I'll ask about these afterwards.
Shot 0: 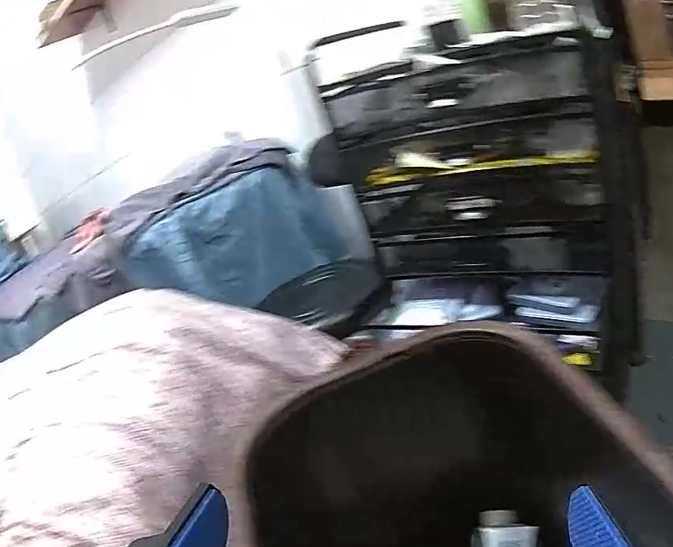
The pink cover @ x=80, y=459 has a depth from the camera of 0.25 meters.
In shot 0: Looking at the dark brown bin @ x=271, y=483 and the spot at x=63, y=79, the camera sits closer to the dark brown bin @ x=271, y=483.
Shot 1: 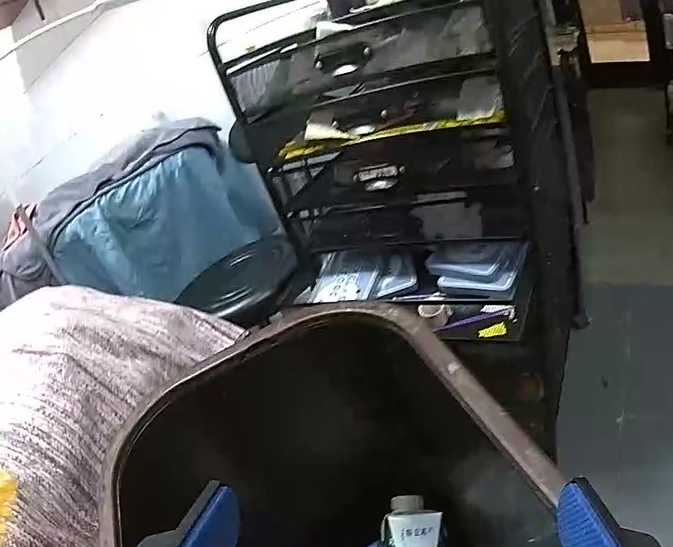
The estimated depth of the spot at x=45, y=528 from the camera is 0.21 meters.
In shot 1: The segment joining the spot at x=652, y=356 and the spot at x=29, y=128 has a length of 2.35 meters.
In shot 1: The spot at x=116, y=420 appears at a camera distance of 0.31 meters.
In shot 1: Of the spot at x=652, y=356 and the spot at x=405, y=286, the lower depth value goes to the spot at x=405, y=286.
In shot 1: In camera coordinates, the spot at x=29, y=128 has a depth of 1.74 meters.
